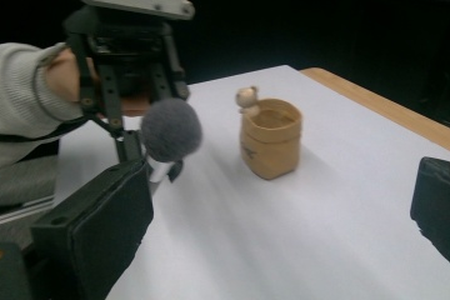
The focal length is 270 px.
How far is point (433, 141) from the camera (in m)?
0.438
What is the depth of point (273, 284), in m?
0.239
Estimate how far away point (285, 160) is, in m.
0.336
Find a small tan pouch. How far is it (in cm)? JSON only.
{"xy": [270, 141], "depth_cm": 31.3}
